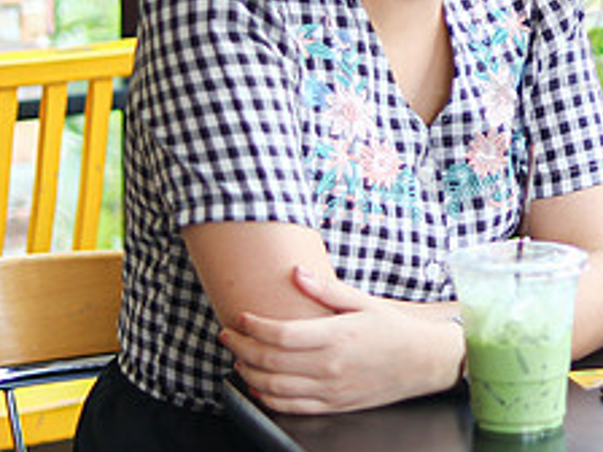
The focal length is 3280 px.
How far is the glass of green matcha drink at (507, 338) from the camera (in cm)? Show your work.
Endpoints: (519, 238), (519, 439)
True span ≈ 14.3 cm
Apparent span = 439 - 238 = 201 px
Distance = focal length * true span / apparent span = 3280 * 14.3 / 201 = 233.4 cm
